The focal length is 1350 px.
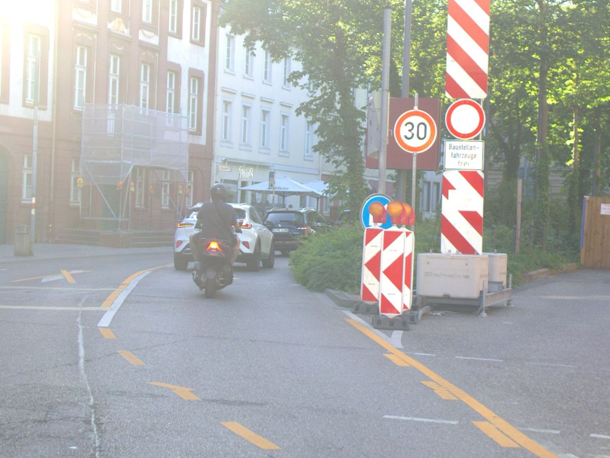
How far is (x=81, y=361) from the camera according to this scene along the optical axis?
11.7 m

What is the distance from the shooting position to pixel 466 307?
64.6 ft

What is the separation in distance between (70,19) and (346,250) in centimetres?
2673

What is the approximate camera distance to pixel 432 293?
1829 centimetres

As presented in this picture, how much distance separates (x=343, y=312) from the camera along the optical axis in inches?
710

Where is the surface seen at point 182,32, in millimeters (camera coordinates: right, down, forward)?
(-5060, -8064, 55930)

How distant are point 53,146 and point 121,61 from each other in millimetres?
6001

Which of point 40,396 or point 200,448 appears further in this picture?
point 40,396

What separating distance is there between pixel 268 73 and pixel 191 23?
900 centimetres

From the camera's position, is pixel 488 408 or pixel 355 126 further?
pixel 355 126

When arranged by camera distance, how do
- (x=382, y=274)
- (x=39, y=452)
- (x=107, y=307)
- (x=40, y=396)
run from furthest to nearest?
(x=382, y=274), (x=107, y=307), (x=40, y=396), (x=39, y=452)

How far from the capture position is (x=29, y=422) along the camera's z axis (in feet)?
28.5

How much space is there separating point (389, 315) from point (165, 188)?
126 ft

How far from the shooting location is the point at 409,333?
15426 millimetres

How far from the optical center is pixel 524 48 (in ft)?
117

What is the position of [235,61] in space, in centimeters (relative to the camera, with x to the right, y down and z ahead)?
(-317, -759, 6180)

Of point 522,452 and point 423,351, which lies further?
point 423,351

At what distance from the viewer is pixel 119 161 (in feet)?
158

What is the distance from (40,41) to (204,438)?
39.1 metres

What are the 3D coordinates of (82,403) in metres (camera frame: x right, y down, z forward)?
(-1.57, 1.22, 9.57)

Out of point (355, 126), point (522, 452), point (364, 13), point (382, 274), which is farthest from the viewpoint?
point (355, 126)

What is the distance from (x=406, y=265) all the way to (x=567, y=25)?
20838mm

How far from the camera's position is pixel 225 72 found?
60.3m
